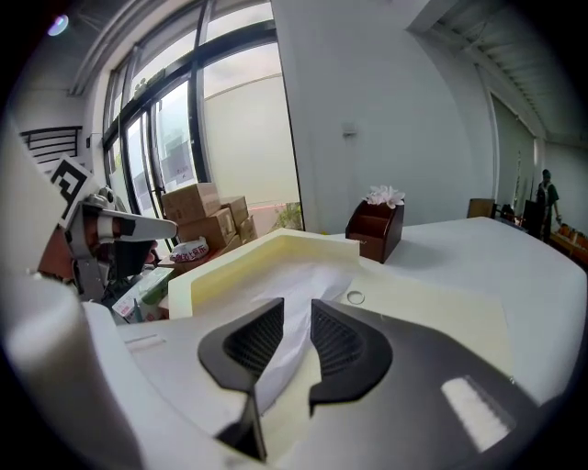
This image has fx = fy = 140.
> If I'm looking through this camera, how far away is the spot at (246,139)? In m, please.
1.094 m
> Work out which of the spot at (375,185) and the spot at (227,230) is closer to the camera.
the spot at (227,230)
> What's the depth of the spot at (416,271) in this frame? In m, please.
0.221 m
